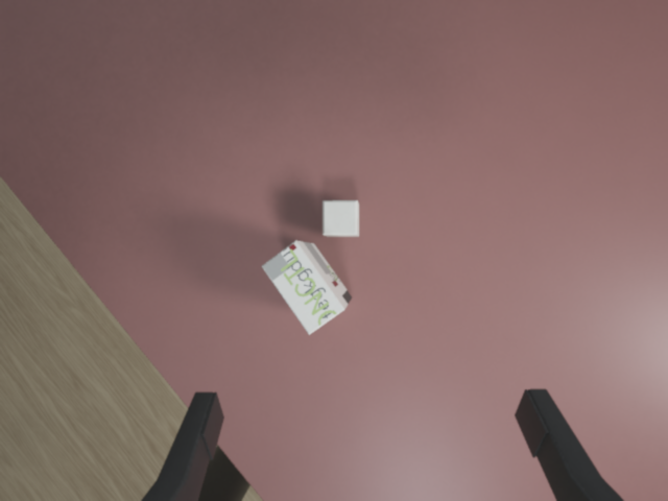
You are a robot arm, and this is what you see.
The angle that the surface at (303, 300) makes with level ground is 0°.
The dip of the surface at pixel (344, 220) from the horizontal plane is 0°.
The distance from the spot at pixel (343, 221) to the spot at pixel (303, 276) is 2.5 inches.
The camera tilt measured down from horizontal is 83°.
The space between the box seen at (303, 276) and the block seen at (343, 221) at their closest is 0.5 inches.
